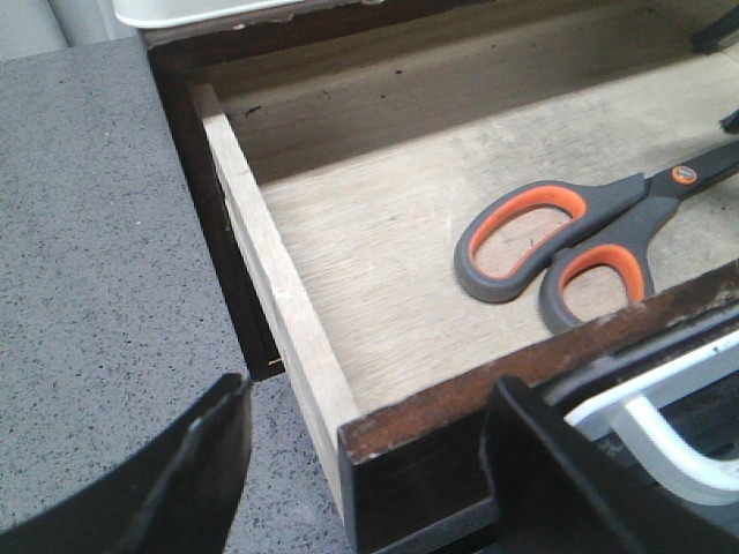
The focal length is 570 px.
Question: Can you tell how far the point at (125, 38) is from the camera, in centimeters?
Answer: 65.3

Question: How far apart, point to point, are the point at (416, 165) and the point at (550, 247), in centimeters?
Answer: 8.1

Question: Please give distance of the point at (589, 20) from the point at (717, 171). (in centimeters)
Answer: 15.3

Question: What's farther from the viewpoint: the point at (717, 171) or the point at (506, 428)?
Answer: point at (717, 171)

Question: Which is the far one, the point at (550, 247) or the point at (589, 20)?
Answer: point at (589, 20)

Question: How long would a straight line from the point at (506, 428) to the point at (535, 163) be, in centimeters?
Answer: 21.0

